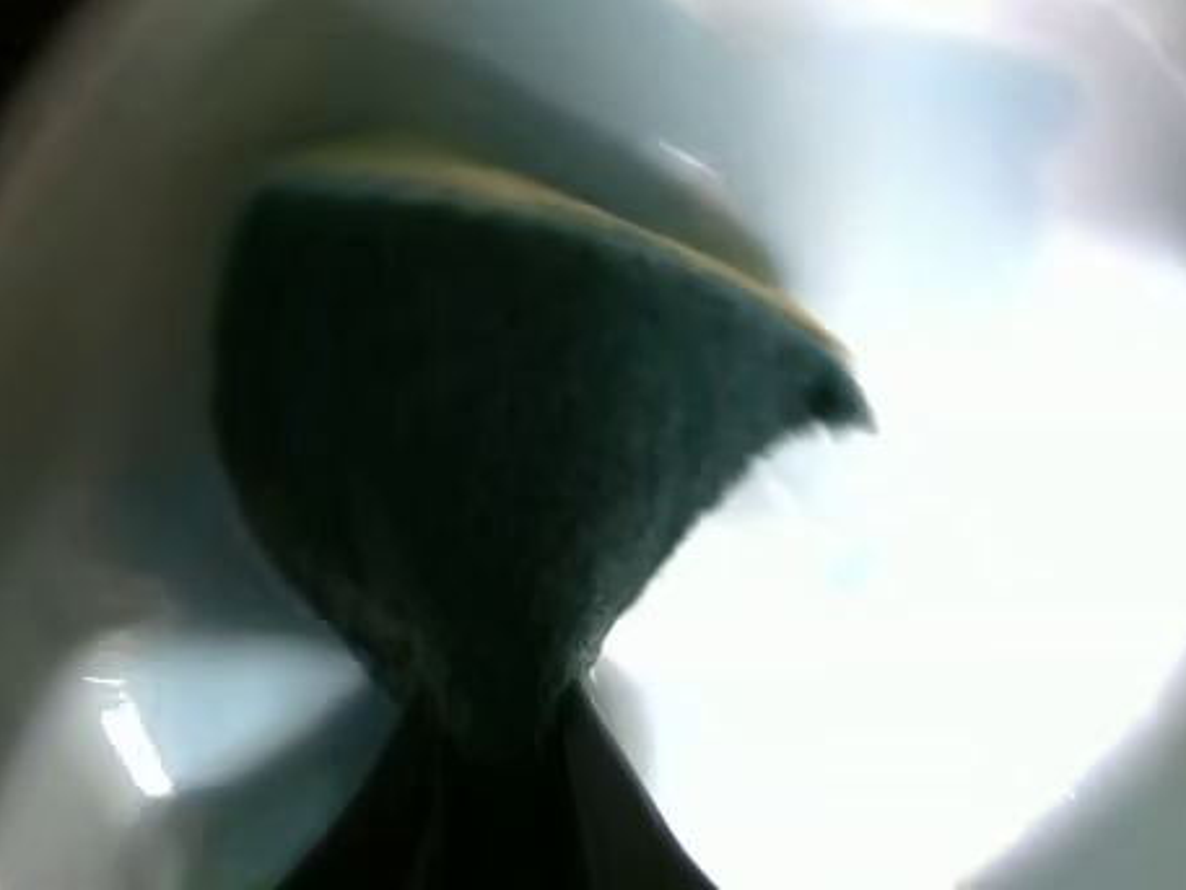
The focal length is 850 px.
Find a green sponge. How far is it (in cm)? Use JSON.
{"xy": [512, 380], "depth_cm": 9.4}
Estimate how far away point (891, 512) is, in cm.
11.1
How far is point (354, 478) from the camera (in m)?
0.10
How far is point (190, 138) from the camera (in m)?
0.09
